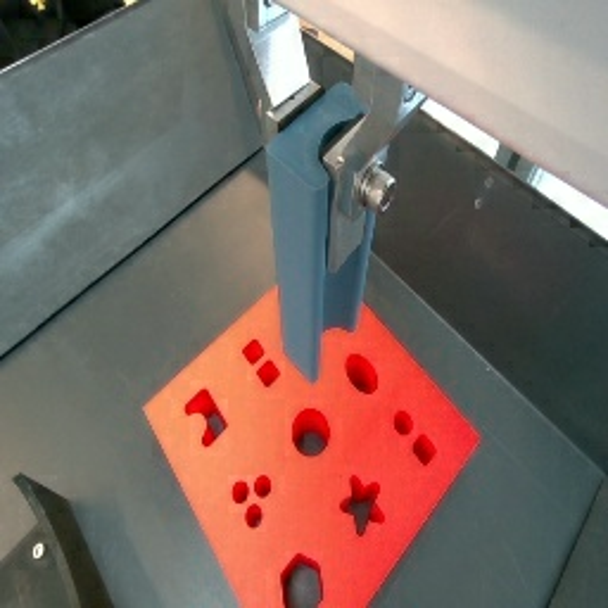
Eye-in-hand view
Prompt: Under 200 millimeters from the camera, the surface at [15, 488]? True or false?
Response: False

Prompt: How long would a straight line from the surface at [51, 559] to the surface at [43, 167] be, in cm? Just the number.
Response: 33

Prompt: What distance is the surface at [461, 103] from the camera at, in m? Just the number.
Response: 0.07

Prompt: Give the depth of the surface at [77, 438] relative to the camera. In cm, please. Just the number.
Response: 40

